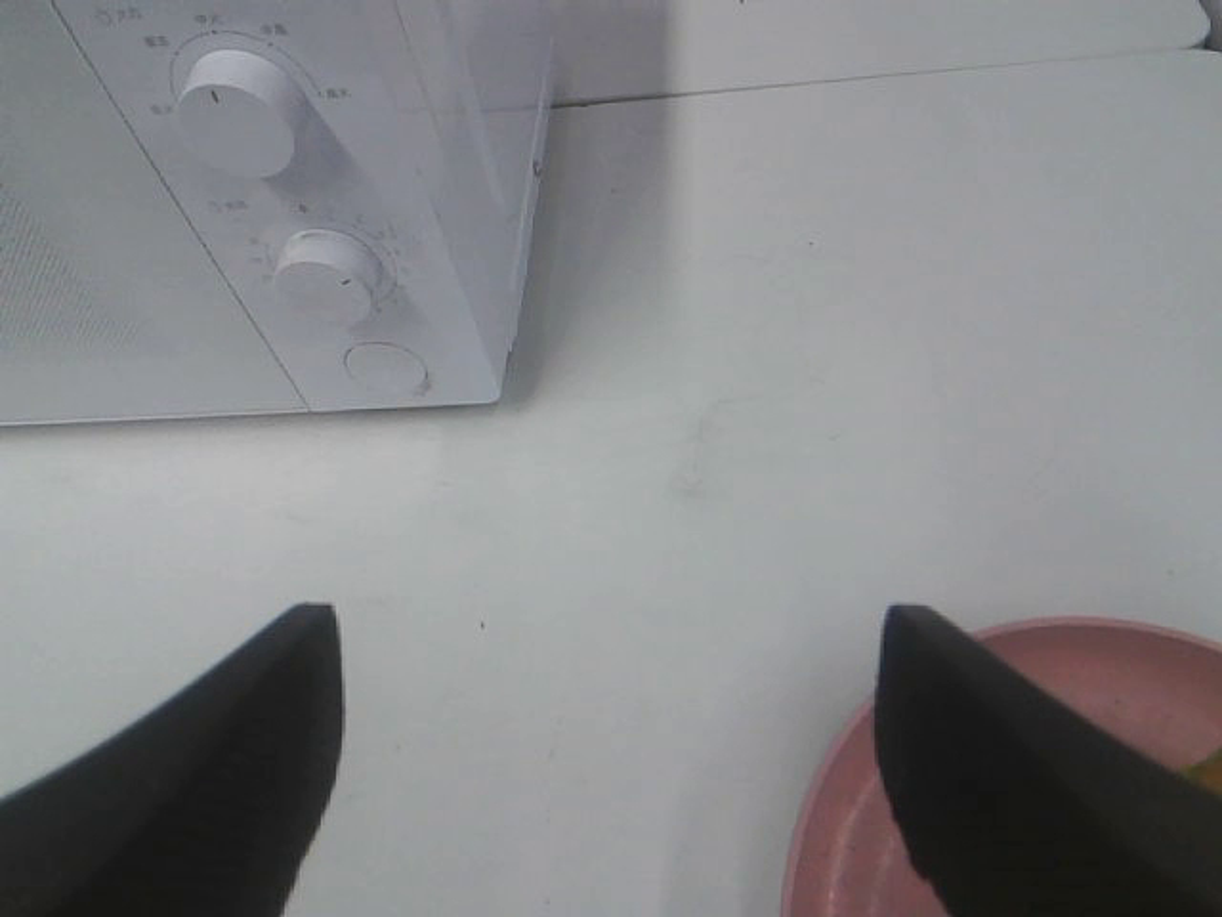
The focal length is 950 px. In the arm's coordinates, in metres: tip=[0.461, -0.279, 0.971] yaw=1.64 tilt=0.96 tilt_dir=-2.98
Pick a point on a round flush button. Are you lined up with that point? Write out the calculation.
Round flush button: at (384, 367)
Spot straight below the gripper: (695, 908)
Gap right in the image ≈ -0.121 m
Gap up in the image ≈ 0.210 m
Image right, in the arm's axes = (cos(yaw), sin(yaw)) = (cos(1.64), sin(1.64)) = (-0.069, 0.998)
Image up, in the arm's axes = (-sin(yaw), cos(yaw)) = (-0.998, -0.069)
Move = gap right * image right + gap up * image up = -0.121 * (-0.069, 0.998) + 0.210 * (-0.998, -0.069) = (-0.201, -0.135) m
Goal = tip + move = (0.461, -0.279) + (-0.201, -0.135) = (0.260, -0.414) m
Distance to move = sqrt((-0.201)^2 + (-0.135)^2) = 0.242 m
Lined up (within 0.02 m)? 0.242 >= 0.02, so no
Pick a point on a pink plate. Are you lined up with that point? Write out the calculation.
Pink plate: at (1148, 682)
Spot straight below the gripper: (695, 908)
Gap right in the image ≈ 0.157 m
Gap up in the image ≈ 0.062 m
Image right, in the arm's axes = (cos(yaw), sin(yaw)) = (cos(1.64), sin(1.64)) = (-0.069, 0.998)
Image up, in the arm's axes = (-sin(yaw), cos(yaw)) = (-0.998, -0.069)
Move = gap right * image right + gap up * image up = 0.157 * (-0.069, 0.998) + 0.062 * (-0.998, -0.069) = (-0.073, 0.152) m
Goal = tip + move = (0.461, -0.279) + (-0.073, 0.152) = (0.388, -0.127) m
Distance to move = sqrt((-0.073)^2 + 0.152^2) = 0.169 m
Lined up (within 0.02 m)? 0.169 >= 0.02, so no
